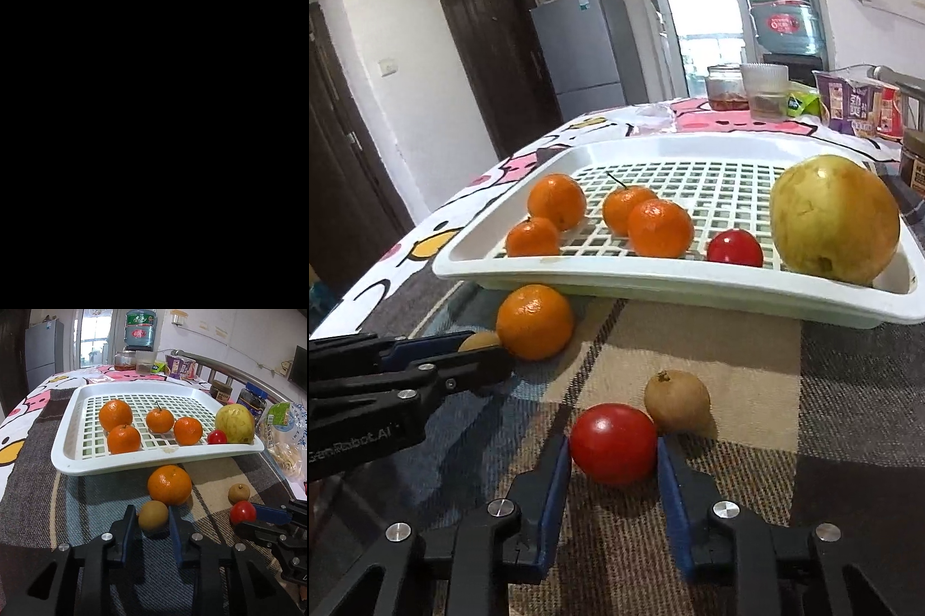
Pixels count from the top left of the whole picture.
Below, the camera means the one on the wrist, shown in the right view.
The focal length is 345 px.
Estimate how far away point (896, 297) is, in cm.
10.9
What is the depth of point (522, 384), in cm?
17.0
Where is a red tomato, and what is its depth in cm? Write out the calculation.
Position in the image: (613, 444)
Opposite edges: (613, 403), (613, 487)
Size in pixels = 487 - 403 = 84 px
True size: about 2.9 cm
Depth = focal length * true size / size in pixels = 345 * 2.9 / 84 = 11.9 cm
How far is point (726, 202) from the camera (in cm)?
23.1
